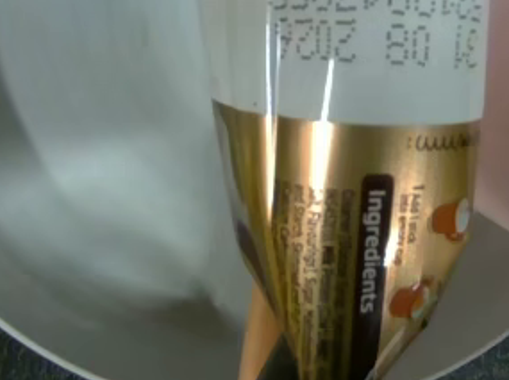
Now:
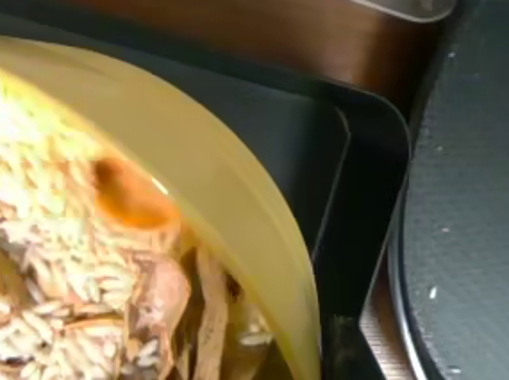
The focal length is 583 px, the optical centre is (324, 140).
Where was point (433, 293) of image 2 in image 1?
out of view
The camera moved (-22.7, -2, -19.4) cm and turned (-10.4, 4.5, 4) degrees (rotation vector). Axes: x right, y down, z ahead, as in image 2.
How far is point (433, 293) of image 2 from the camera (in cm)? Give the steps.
Same point in image 1: out of view, so can't triangulate
Estimated depth ≈ 30.2 cm
